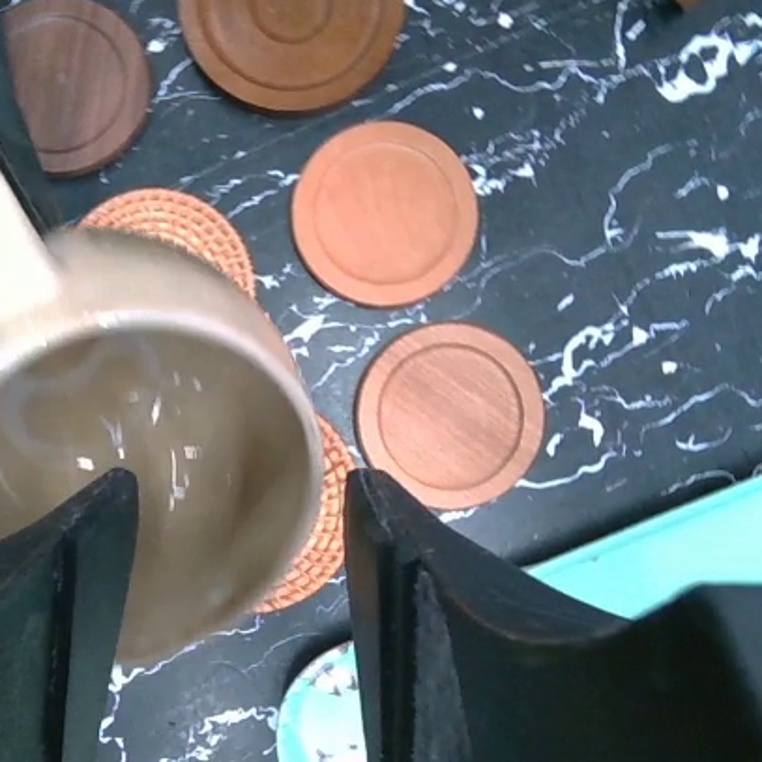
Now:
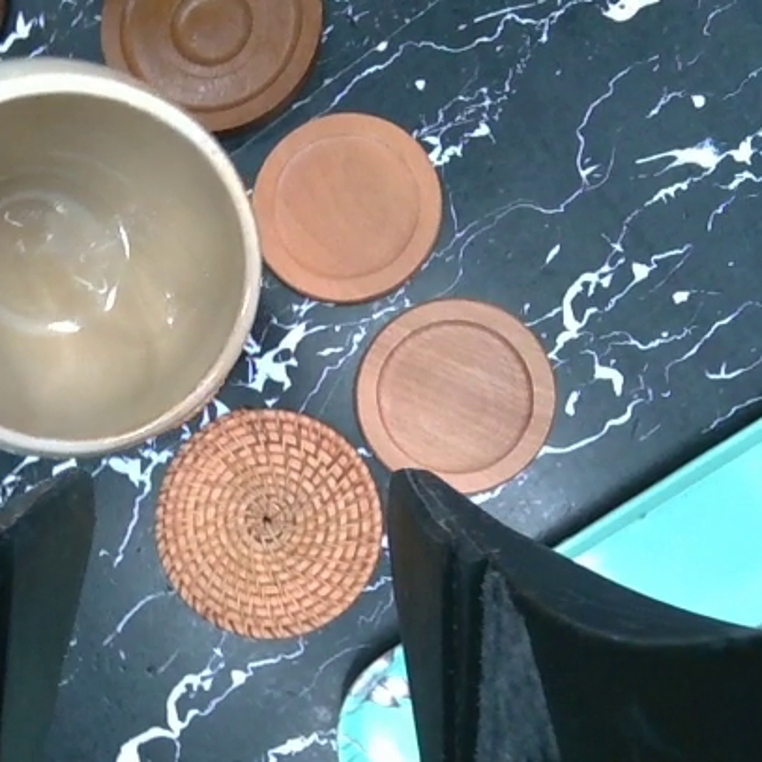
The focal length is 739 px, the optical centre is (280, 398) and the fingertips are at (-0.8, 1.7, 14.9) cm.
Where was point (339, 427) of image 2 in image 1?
[336, 424]
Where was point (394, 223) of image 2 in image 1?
[427, 240]
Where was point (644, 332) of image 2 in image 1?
[631, 392]
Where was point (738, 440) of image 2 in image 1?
[691, 508]
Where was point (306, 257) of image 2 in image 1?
[337, 253]
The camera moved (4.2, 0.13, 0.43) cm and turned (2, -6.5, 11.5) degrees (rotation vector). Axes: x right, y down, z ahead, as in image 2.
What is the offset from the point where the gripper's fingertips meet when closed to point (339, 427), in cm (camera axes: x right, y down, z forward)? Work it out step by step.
In image 1: (336, 424)
Lens distortion: small
Corrected for the turn = (336, 424) rotated by (-2, 6.5, -11.5) degrees = (428, 430)
Parallax in x = 428 - 339 = 89 px
Pixels from centre = 428 - 280 = 148 px
Depth = (focal length * move right - pixels from centre * move ahead) / parallax = (739 * 4.2 - 148 * 0.43) / 89 = (3103.8 - 63.64) / 89 = 3040.16 / 89 = 34.2 cm
Right of the camera = (x - centre x) * depth / focal length = (339 - 280) * 34.2 / 739 = 2.7 cm
Down from the camera = (y - centre y) * depth / focal length = (427 - 398) * 34.2 / 739 = 1.3 cm
Offset = (right, down, depth) - fingertips = (2.7, 1.3, 34.2) - (-0.8, 1.7, 14.9) = (3.5, -0.4, 19.3) cm
Between the fingers? no
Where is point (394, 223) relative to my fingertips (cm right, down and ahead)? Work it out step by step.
In image 1: (427, 240)
Lens distortion: small
Corrected for the turn = (427, 240) rotated by (-2, 6.5, -11.5) degrees = (481, 228)
Parallax in x = 481 - 394 = 87 px
Pixels from centre = 481 - 280 = 201 px
Depth = (focal length * move right - pixels from centre * move ahead) / parallax = (739 * 4.2 - 201 * 0.43) / 87 = (3103.8 - 86.43) / 87 = 3017.37 / 87 = 34.7 cm
Right of the camera = (x - centre x) * depth / focal length = (394 - 280) * 34.7 / 739 = 5.4 cm
Down from the camera = (y - centre y) * depth / focal length = (223 - 398) * 34.7 / 739 = -8.2 cm
Offset = (right, down, depth) - fingertips = (5.4, -8.2, 34.7) - (-0.8, 1.7, 14.9) = (6.2, -9.9, 19.8) cm
Between the fingers? no
